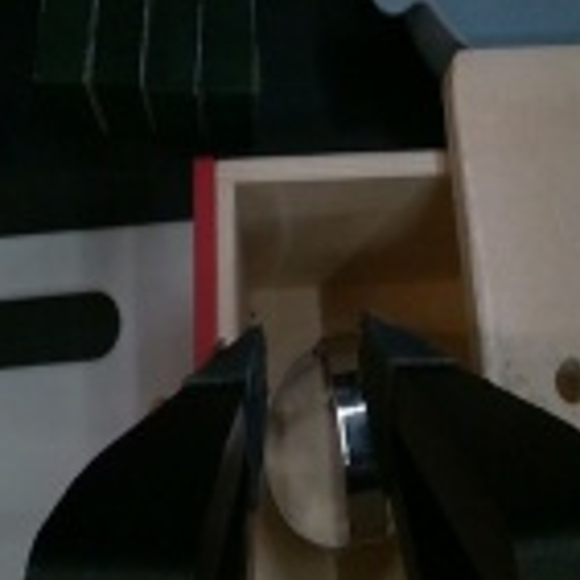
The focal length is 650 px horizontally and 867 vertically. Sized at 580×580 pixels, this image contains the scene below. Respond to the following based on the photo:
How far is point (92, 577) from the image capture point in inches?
2.80

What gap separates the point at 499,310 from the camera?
6.75 inches

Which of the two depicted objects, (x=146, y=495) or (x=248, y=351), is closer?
(x=146, y=495)

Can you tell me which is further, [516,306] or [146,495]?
[516,306]

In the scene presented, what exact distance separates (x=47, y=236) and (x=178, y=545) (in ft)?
0.803

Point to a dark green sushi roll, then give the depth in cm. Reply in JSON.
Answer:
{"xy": [146, 30], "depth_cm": 27.6}

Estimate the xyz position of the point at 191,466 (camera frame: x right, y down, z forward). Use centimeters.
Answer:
(-1.3, 1.8, 8.7)

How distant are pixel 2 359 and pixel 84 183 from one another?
71mm

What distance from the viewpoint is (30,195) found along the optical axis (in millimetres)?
298

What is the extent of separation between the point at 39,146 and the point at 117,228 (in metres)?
0.051

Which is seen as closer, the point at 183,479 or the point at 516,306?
the point at 183,479

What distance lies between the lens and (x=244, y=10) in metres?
0.281

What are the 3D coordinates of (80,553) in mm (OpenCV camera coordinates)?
(-24, 22, 72)

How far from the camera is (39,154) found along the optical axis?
0.303 m

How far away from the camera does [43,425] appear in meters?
0.273

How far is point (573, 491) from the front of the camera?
7.8 centimetres

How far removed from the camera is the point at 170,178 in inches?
11.93

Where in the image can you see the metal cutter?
(335,433)

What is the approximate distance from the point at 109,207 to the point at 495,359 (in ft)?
0.638
